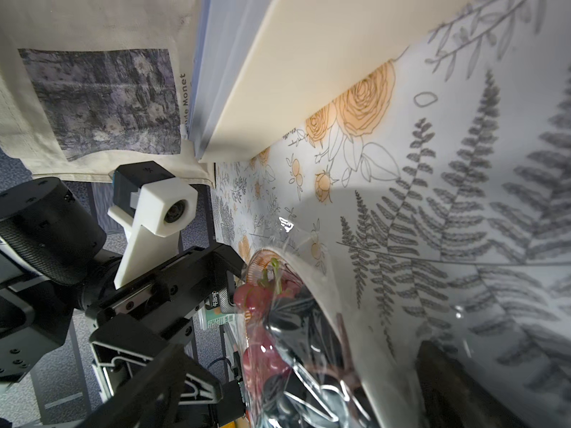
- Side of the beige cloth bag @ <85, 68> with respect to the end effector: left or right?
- Left, as far as I can tell.
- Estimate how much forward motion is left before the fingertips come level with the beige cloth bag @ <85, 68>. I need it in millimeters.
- The beige cloth bag @ <85, 68>: 315mm.
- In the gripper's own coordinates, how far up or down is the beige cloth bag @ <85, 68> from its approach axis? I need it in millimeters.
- Go 111mm up.
